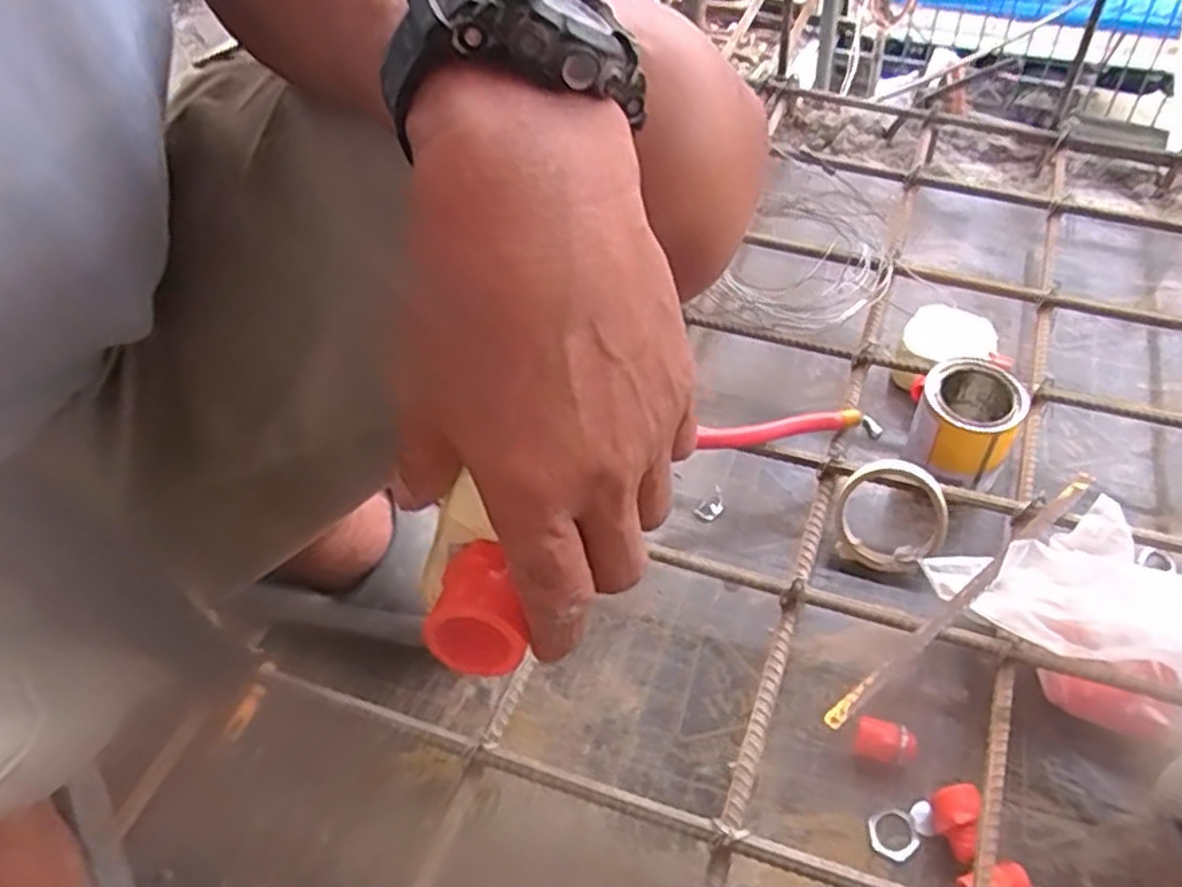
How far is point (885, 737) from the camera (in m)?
0.57
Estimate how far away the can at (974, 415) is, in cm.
69.7
